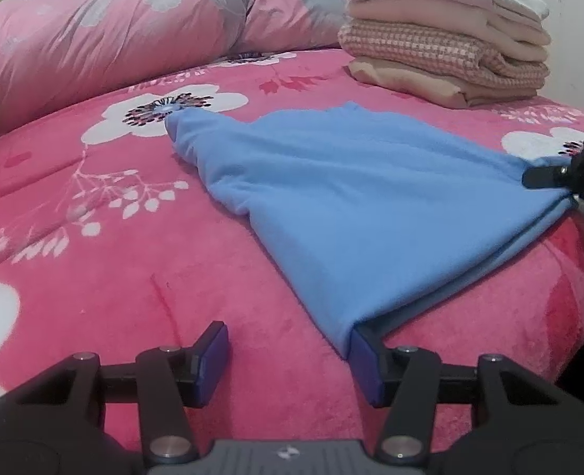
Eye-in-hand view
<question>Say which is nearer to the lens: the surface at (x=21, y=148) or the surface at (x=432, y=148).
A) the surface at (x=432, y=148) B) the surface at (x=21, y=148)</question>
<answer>A</answer>
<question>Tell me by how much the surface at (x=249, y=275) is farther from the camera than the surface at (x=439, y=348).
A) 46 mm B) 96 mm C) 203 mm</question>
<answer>A</answer>
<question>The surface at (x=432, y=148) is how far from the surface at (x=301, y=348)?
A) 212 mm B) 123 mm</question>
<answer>A</answer>
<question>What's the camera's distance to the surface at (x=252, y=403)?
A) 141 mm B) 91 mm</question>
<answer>A</answer>
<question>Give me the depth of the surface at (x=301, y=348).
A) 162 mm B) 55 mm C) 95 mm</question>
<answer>A</answer>
